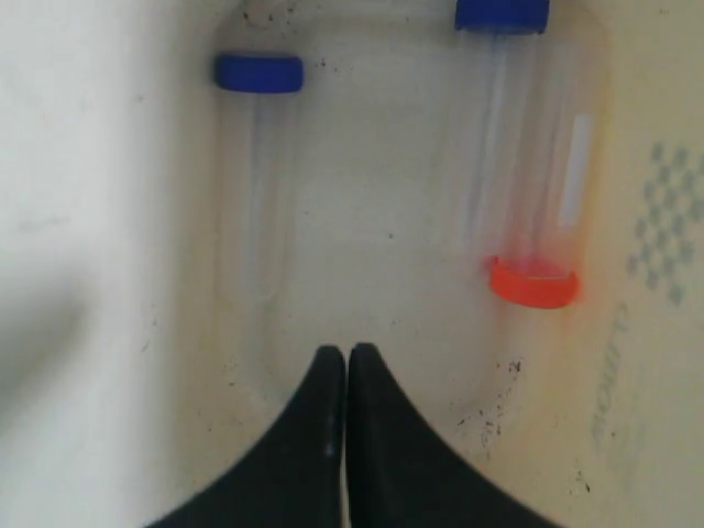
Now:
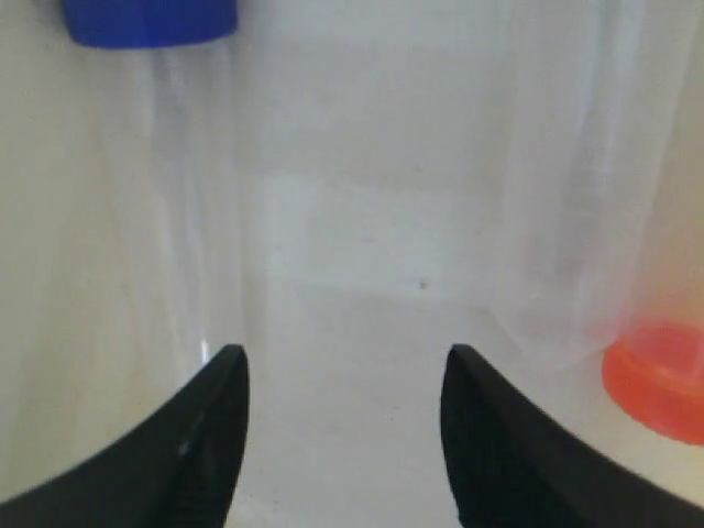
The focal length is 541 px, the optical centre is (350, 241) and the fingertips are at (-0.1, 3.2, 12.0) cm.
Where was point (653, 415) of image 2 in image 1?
[515, 295]
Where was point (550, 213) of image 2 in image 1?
[458, 183]
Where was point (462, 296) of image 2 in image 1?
[413, 240]
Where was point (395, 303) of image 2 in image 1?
[374, 247]
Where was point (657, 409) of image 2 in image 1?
[517, 291]
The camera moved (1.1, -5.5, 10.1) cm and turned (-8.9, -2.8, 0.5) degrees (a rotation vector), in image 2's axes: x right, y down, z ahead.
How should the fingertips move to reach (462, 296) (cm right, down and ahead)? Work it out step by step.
Same point in image 1: (413, 240)
Lens distortion: small
Without the rotation = (413, 240) rotated by (8.9, 2.8, -0.5) degrees = (441, 154)
Disparity in y = 154 − 296 = -142 px
Pixels from centre = 154 − 241 = -87 px
Depth = (focal length × move down − pixels from centre × move ahead) ÷ disparity = (541 × (-5.5) − (-87) × 10.1) ÷ (-142) = (-2975.5 − (-878.7)) ÷ (-142) = -2096.8 ÷ (-142) = 14.8 cm
Right of the camera = (x − centre x) × depth ÷ focal length = (462 − 350) × 14.8 ÷ 541 = 3.1 cm
Down from the camera = (y − centre y) × depth ÷ focal length = (296 − 241) × 14.8 ÷ 541 = 1.5 cm
Offset = (right, down, depth) − fingertips = (3.1, 1.5, 14.8) − (-0.1, 3.2, 12.0) = (3.2, -1.7, 2.8) cm
Between the fingers? no
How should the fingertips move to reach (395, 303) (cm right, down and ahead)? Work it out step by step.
Same point in image 1: (374, 247)
Lens distortion: small
Without the rotation = (374, 247) rotated by (8.9, 2.8, -0.5) degrees = (401, 162)
Disparity in y = 162 − 303 = -141 px
Pixels from centre = 162 − 241 = -79 px
Depth = (focal length × move down − pixels from centre × move ahead) ÷ disparity = (541 × (-5.5) − (-79) × 10.1) ÷ (-141) = (-2975.5 − (-797.9)) ÷ (-141) = -2177.6 ÷ (-141) = 15.4 cm
Right of the camera = (x − centre x) × depth ÷ focal length = (395 − 350) × 15.4 ÷ 541 = 1.3 cm
Down from the camera = (y − centre y) × depth ÷ focal length = (303 − 241) × 15.4 ÷ 541 = 1.8 cm
Offset = (right, down, depth) − fingertips = (1.3, 1.8, 15.4) − (-0.1, 3.2, 12.0) = (1.4, -1.4, 3.4) cm
Between the fingers? no
